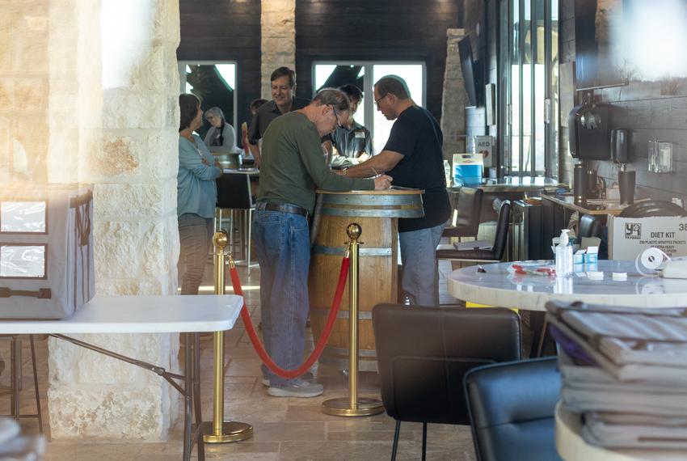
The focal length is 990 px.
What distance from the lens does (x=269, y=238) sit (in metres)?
4.91

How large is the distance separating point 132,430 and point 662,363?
322 centimetres

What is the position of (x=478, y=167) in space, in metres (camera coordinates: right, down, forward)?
(1.23, -0.57, 9.02)

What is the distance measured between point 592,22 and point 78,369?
470cm

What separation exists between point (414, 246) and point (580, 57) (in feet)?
8.81

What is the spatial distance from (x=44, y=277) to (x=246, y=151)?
10657 millimetres

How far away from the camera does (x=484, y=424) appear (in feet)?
6.92

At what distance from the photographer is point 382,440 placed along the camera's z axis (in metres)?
4.25

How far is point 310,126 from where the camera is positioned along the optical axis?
4914mm

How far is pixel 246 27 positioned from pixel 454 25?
3217mm

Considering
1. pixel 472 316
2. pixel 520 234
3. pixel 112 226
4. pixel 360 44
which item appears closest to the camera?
pixel 472 316

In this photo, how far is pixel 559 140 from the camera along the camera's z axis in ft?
28.5

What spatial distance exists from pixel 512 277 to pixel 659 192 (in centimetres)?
259

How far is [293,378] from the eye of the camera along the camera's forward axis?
4.61 meters

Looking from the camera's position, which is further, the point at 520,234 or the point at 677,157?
the point at 520,234

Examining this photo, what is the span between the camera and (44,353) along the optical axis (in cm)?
608

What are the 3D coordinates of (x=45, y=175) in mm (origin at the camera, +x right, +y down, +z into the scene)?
(-1242, -227, 4125)

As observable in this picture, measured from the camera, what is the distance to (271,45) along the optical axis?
14.6 meters

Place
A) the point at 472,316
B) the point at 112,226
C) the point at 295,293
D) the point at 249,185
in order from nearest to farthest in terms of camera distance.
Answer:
the point at 472,316 → the point at 112,226 → the point at 295,293 → the point at 249,185

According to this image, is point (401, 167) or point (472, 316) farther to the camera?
point (401, 167)

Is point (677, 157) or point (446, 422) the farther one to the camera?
point (677, 157)

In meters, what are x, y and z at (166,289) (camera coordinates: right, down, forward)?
(-0.77, 0.26, 4.30)

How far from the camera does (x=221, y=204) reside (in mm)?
9148
